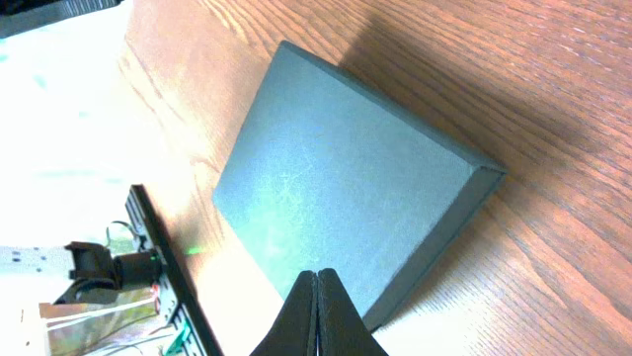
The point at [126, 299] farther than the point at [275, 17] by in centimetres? 11.9
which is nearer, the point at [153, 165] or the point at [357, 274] point at [357, 274]
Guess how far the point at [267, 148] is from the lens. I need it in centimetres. 29.0
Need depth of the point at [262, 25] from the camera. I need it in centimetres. 43.5
